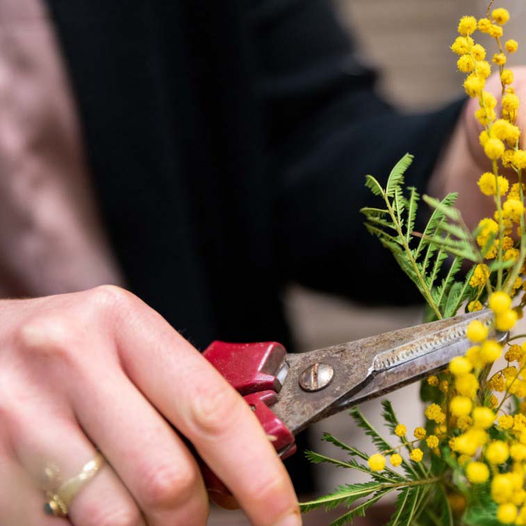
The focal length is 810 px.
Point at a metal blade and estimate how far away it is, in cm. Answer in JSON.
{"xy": [367, 368], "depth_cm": 24.8}
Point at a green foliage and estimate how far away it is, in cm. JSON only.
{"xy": [426, 242], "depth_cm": 24.6}
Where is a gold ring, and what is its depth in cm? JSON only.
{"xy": [68, 486], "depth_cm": 23.2}
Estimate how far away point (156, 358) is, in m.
0.23
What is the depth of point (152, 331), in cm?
23.9
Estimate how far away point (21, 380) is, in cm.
23.8
